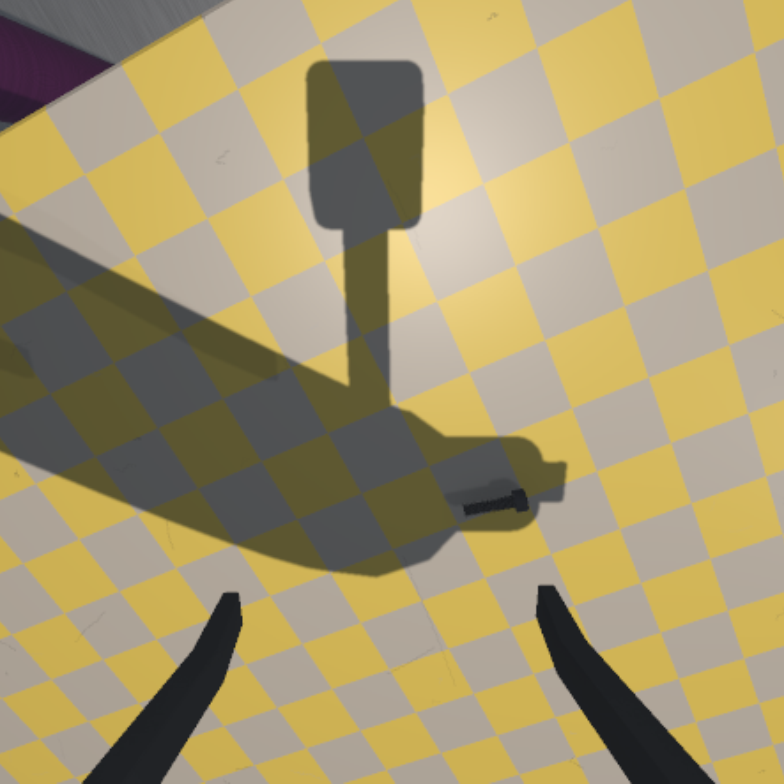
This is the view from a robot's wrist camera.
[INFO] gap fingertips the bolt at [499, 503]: 3.4 inches
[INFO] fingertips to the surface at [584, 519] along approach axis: 3.0 inches
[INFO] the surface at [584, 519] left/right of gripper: Right
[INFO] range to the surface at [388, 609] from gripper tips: 4.4 inches
